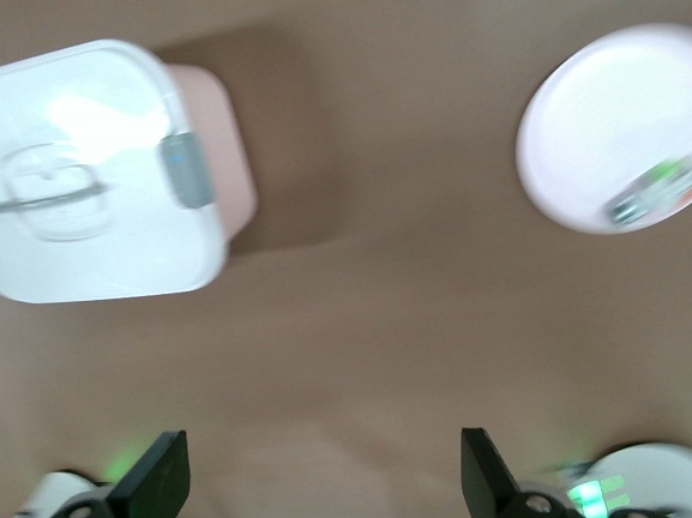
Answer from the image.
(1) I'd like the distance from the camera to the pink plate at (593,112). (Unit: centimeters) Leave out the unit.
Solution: 44.1
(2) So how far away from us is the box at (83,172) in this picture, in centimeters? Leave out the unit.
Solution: 45.5
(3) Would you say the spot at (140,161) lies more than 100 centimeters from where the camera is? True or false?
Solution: False.
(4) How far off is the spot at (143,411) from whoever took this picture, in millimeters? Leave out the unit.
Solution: 819
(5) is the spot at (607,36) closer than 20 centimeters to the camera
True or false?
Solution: False.
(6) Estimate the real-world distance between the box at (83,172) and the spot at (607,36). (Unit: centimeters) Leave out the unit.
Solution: 50.9
